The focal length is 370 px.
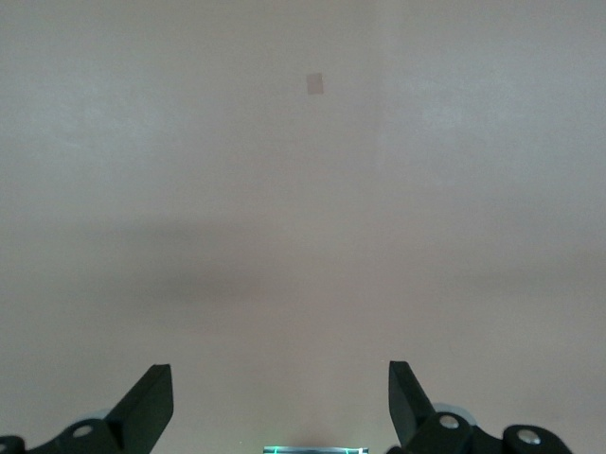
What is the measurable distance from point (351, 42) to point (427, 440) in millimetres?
549

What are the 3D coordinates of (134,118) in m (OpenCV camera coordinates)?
(-0.264, -0.174, 0.564)

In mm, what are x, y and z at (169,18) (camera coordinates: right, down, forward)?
(-199, -312, 533)

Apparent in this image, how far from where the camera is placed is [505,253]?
0.593 meters

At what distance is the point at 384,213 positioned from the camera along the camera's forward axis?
58.5cm

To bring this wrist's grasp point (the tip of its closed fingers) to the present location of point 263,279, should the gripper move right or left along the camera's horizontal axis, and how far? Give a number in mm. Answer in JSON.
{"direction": "left", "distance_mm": 60}

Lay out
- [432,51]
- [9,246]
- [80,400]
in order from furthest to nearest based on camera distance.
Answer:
[80,400]
[9,246]
[432,51]

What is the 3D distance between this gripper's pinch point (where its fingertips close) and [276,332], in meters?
0.483

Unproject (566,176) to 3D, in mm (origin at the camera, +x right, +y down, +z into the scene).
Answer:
(405, -85, 565)

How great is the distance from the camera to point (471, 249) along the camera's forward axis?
1.946ft

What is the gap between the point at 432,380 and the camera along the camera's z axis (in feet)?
2.112

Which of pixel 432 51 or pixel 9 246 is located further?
pixel 9 246

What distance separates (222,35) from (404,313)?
52.4 cm

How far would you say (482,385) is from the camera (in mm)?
643

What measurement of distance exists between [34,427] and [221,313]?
1.411 ft

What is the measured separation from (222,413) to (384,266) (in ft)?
1.313

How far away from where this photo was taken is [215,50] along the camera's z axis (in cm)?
54.0

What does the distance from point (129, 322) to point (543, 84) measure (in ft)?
2.505

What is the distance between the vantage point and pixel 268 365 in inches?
25.41

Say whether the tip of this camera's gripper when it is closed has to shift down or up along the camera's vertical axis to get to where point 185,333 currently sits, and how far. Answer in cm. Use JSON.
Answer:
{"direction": "down", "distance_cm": 11.6}

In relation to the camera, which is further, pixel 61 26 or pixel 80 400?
pixel 80 400

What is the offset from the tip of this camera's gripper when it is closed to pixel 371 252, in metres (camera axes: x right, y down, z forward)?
(0.117, -0.028, 0.434)

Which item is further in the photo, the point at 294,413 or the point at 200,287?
the point at 294,413

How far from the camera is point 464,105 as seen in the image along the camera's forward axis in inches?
21.55

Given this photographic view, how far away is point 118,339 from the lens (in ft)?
2.101

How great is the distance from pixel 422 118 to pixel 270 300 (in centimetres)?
37.8

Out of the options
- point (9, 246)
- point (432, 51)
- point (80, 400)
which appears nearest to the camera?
point (432, 51)
